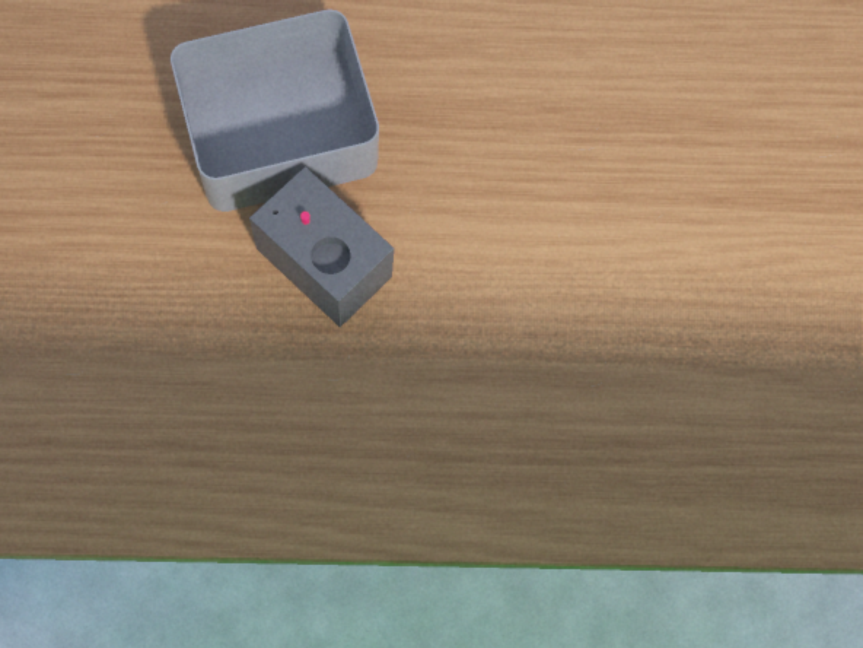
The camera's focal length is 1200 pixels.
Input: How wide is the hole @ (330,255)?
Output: 3.3 centimetres
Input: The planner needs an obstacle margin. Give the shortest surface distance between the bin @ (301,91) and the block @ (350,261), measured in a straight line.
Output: 0.8 centimetres
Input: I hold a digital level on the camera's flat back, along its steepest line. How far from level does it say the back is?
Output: 18 degrees
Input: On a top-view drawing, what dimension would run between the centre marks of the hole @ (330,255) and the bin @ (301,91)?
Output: 15.9 centimetres
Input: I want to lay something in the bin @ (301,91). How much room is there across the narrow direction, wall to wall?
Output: 13.1 centimetres
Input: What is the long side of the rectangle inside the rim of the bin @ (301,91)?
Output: 15.5 centimetres
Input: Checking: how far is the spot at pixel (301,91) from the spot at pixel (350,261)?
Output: 21.2 centimetres
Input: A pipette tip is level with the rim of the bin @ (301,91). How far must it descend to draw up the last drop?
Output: 6.8 centimetres
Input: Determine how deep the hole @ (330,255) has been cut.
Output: 1.5 centimetres
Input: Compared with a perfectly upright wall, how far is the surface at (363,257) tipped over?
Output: 90 degrees
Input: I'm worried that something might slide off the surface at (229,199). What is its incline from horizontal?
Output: 90 degrees
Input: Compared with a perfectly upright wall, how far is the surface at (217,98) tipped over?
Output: 90 degrees
